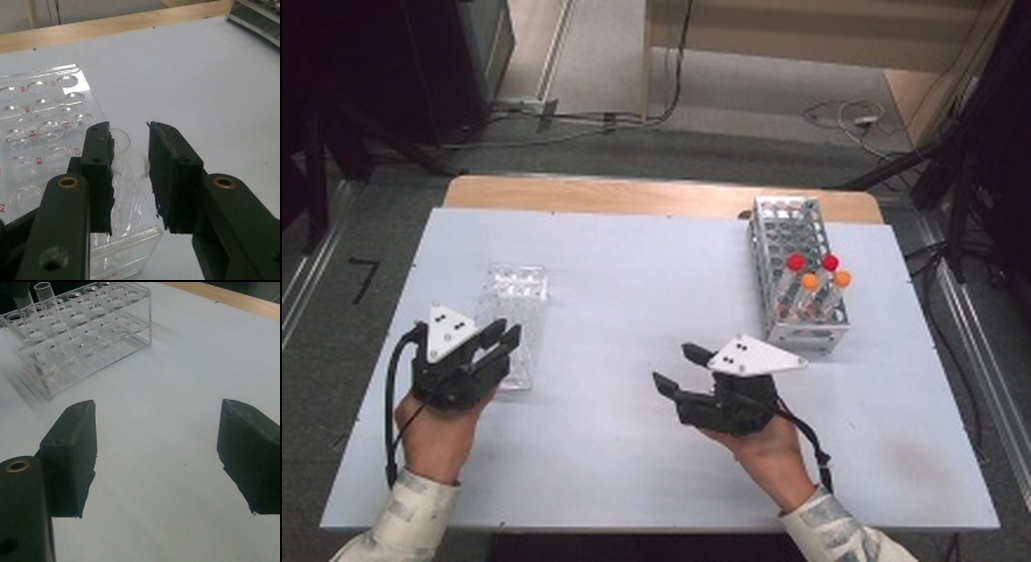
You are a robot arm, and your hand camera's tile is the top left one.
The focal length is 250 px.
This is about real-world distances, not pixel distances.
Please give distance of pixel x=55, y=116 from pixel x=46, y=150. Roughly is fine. Roughly 3 cm.
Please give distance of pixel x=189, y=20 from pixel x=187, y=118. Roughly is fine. Roughly 29 cm.
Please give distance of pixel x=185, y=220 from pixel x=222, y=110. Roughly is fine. Roughly 24 cm.
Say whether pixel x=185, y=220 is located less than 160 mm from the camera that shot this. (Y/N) Y.
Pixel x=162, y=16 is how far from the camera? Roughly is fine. 50 cm.
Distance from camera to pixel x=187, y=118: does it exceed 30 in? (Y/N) N.
